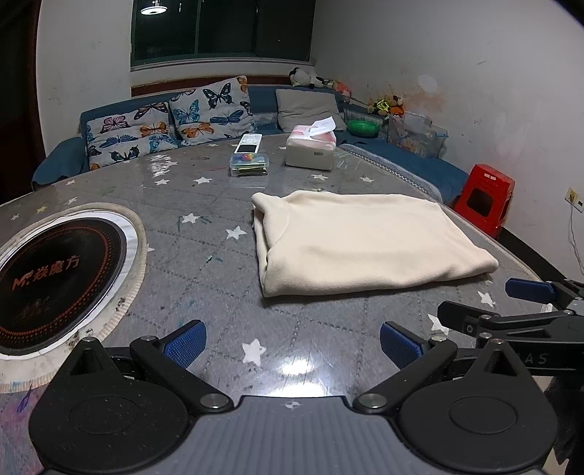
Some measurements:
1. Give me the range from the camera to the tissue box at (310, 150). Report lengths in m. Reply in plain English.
0.46 m or so.
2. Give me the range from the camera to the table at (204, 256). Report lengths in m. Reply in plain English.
0.27 m or so.
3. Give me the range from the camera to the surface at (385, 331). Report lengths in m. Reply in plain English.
0.13 m or so.
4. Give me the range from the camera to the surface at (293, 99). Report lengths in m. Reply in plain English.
2.03 m or so.
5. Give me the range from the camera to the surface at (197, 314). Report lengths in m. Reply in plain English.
0.21 m or so.
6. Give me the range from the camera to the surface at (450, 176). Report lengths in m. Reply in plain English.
1.53 m or so.
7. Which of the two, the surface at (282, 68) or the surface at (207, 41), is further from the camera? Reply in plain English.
The surface at (282, 68) is further.
